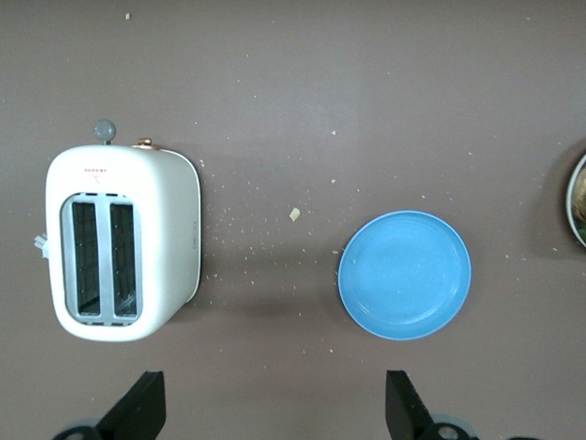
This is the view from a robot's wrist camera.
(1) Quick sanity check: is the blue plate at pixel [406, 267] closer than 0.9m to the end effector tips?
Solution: yes
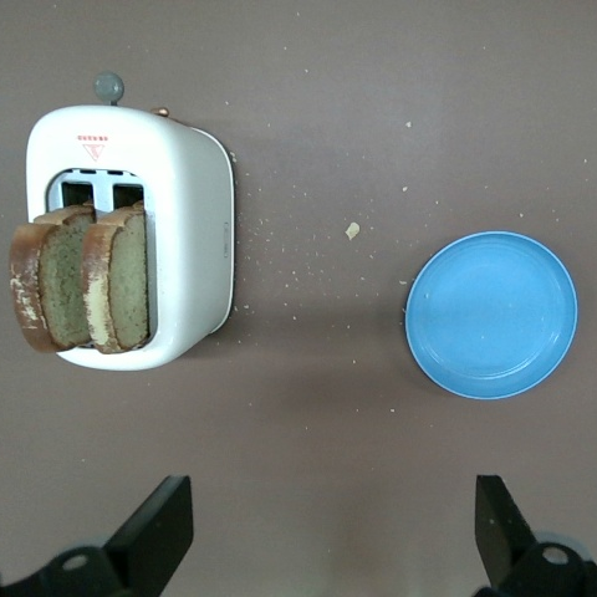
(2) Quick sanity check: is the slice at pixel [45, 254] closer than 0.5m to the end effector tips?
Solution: yes
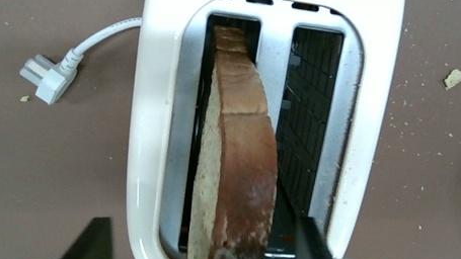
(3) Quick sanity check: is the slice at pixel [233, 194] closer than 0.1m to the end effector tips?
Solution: yes
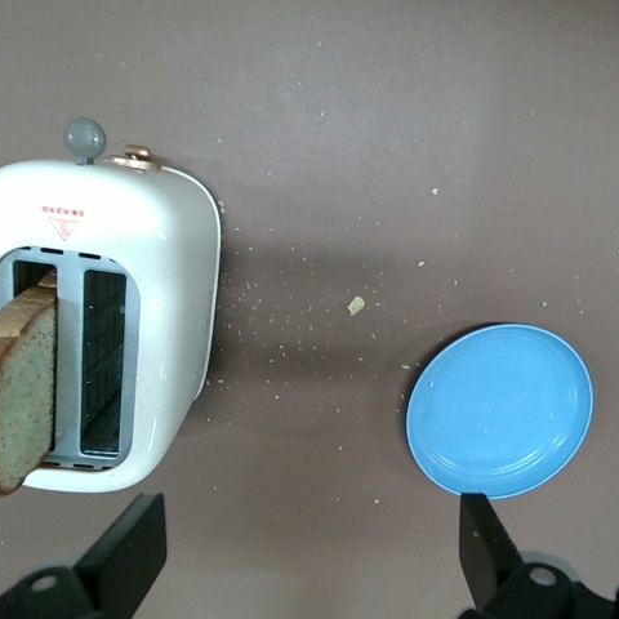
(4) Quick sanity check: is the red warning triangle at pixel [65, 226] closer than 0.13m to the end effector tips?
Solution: no
